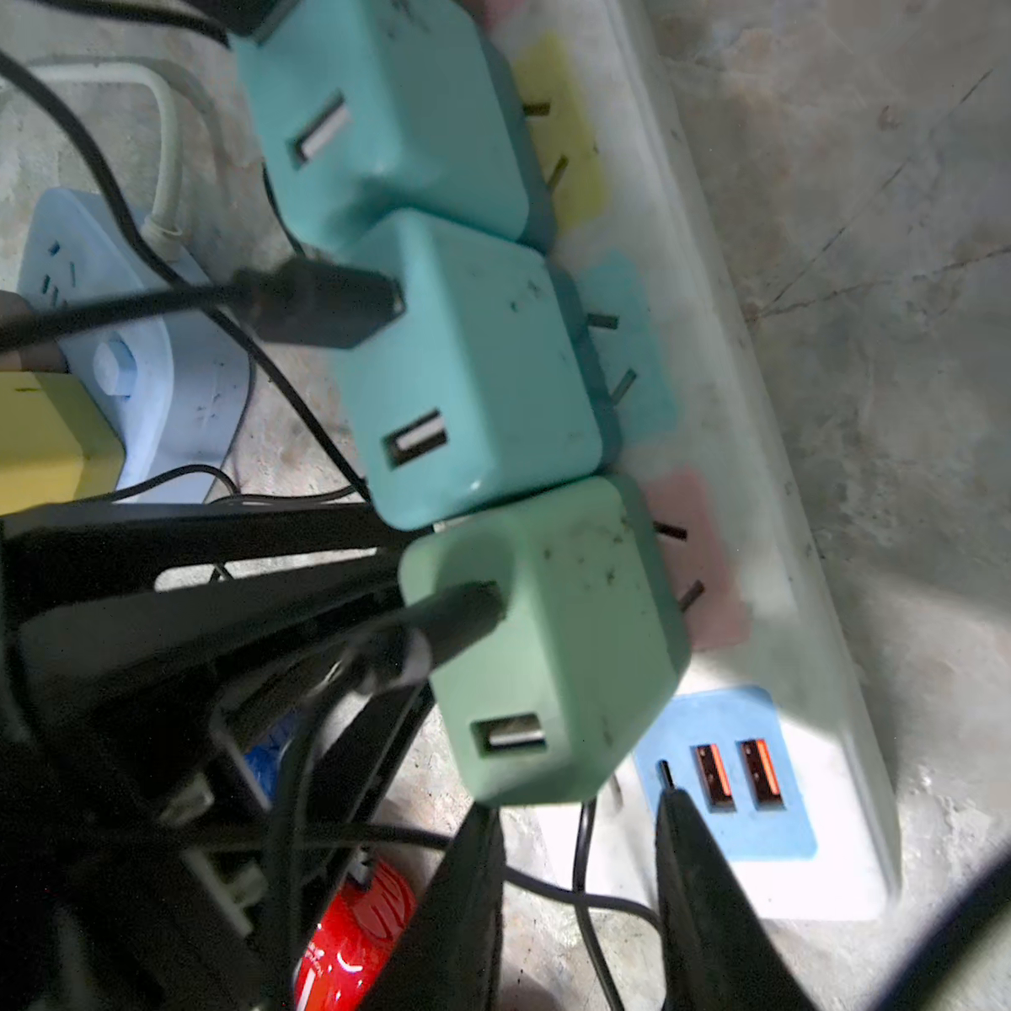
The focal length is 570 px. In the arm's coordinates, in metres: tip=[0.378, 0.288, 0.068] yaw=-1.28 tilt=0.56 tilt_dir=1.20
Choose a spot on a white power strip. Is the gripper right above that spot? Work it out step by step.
White power strip: pixel (756, 525)
Where the gripper would land: (641, 730)
Error right in the image ≈ 0.023 m
Error up in the image ≈ 0.044 m
Image right, in the arm's axes = (cos(yaw), sin(yaw)) = (cos(-1.28), sin(-1.28)) = (0.287, -0.958)
Image up, in the arm's axes = (-sin(yaw), cos(yaw)) = (0.958, 0.287)
Move = error right × image right + error up × image up = 0.023 × (0.287, -0.958) + 0.044 × (0.958, 0.287) = (0.049, -0.009) m
New position = tip + move = (0.378, 0.288) + (0.049, -0.009) = (0.427, 0.279) m
Length of the move = √(0.049² + (-0.009)²) = 0.050 m
Lined up (within 0.02 m)? 0.050 ≥ 0.02, so no
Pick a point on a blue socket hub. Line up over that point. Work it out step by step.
Blue socket hub: pixel (134, 367)
Where the gripper would land: (641, 730)
Error right in the image ≈ -0.179 m
Error up in the image ≈ 0.078 m
Image right, in the arm's axes = (cos(yaw), sin(yaw)) = (cos(-1.28), sin(-1.28)) = (0.287, -0.958)
Image up, in the arm's axes = (-sin(yaw), cos(yaw)) = (0.958, 0.287)
Move = error right × image right + error up × image up = -0.179 × (0.287, -0.958) + 0.078 × (0.958, 0.287) = (0.023, 0.194) m
New position = tip + move = (0.378, 0.288) + (0.023, 0.194) = (0.401, 0.482) m
Length of the move = √(0.023² + 0.194²) = 0.195 m
Lined up already (within 0.02 m)? 0.195 ≥ 0.02, so no
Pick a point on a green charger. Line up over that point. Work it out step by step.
Green charger: pixel (553, 639)
Where the gripper would land: (641, 730)
Error right in the image ≈ 0.002 m
Error up in the image ≈ 0.034 m
Image right, in the arm's axes = (cos(yaw), sin(yaw)) = (cos(-1.28), sin(-1.28)) = (0.287, -0.958)
Image up, in the arm's axes = (-sin(yaw), cos(yaw)) = (0.958, 0.287)
Move = error right × image right + error up × image up = 0.002 × (0.287, -0.958) + 0.034 × (0.958, 0.287) = (0.033, 0.008) m
New position = tip + move = (0.378, 0.288) + (0.033, 0.008) = (0.411, 0.296) m
Length of the move = √(0.033² + 0.008²) = 0.034 m
Lined up already (within 0.02 m)? 0.034 ≥ 0.02, so no
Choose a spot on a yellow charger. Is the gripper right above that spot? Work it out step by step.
Yellow charger: pixel (10, 447)
Where the gripper would land: (641, 730)
Error right in the image ≈ -0.193 m
Error up in the image ≈ 0.053 m
Image right, in the arm's axes = (cos(yaw), sin(yaw)) = (cos(-1.28), sin(-1.28)) = (0.287, -0.958)
Image up, in the arm's axes = (-sin(yaw), cos(yaw)) = (0.958, 0.287)
Move = error right × image right + error up × image up = -0.193 × (0.287, -0.958) + 0.053 × (0.958, 0.287) = (-0.005, 0.200) m
New position = tip + move = (0.378, 0.288) + (-0.005, 0.200) = (0.373, 0.488) m
Length of the move = √((-0.005)² + 0.200²) = 0.200 m
Lined up (within 0.02 m)? 0.200 ≥ 0.02, so no
